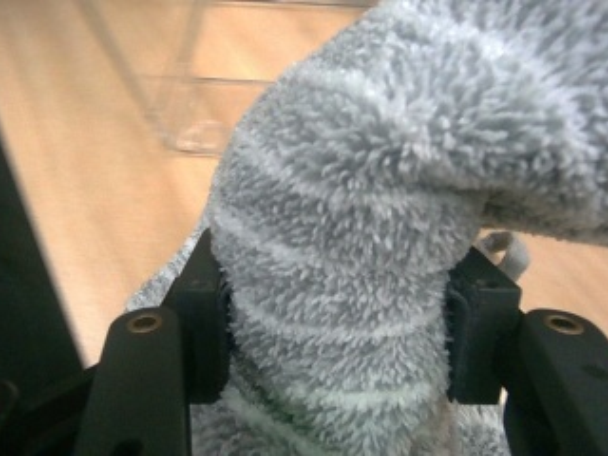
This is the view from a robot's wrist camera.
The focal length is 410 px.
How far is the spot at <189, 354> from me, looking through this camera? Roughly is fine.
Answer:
The spot at <189, 354> sits about 72 millimeters away.
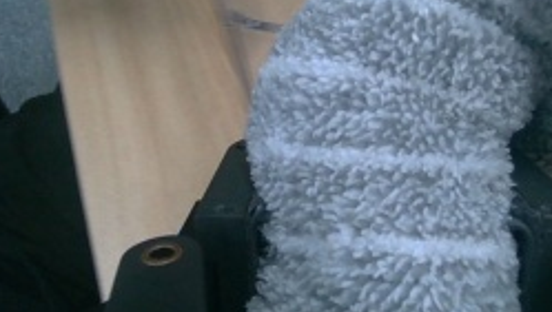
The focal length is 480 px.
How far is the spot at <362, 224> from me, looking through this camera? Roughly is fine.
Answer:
The spot at <362, 224> sits about 70 millimeters away.
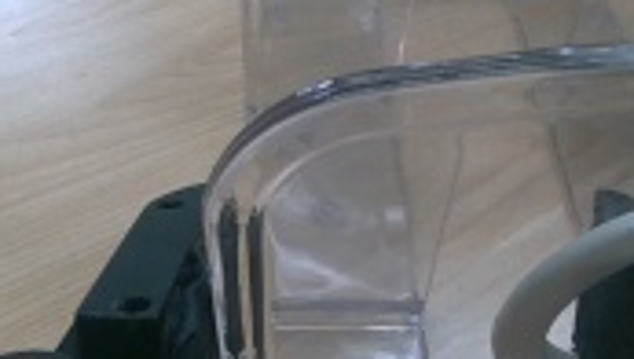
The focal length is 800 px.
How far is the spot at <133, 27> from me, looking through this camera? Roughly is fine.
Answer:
The spot at <133, 27> sits about 313 millimeters away.
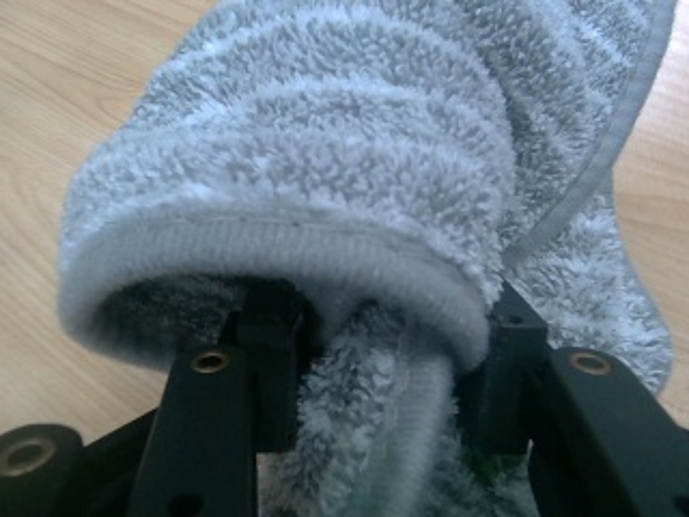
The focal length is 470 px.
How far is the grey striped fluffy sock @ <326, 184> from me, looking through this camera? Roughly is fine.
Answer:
The grey striped fluffy sock @ <326, 184> sits about 63 millimeters away.
